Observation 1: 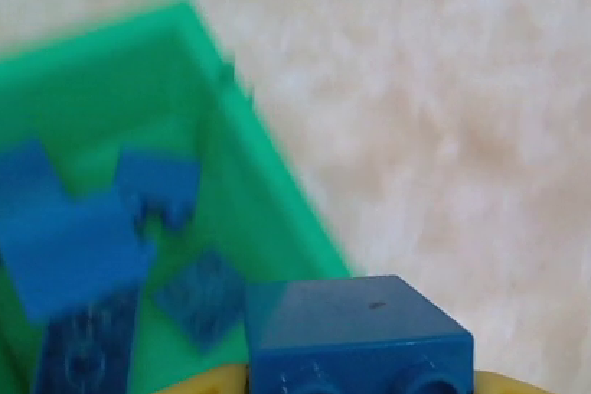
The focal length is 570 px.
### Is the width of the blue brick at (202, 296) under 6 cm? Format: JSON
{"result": true}

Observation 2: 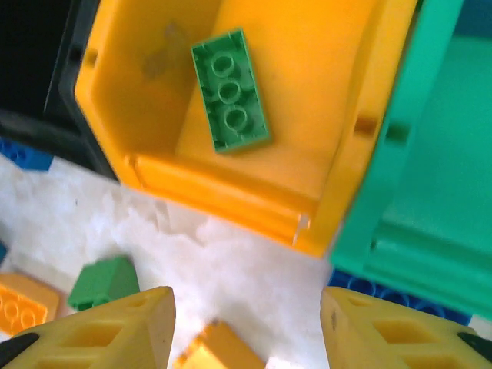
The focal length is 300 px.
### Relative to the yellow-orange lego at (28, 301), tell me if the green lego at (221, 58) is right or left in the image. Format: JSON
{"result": "right"}

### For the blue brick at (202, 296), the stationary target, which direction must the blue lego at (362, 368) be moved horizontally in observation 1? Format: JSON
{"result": "left"}

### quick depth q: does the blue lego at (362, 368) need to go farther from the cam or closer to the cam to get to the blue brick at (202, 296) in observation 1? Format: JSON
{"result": "farther"}

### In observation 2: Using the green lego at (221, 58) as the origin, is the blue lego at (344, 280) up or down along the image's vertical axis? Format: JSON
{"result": "down"}

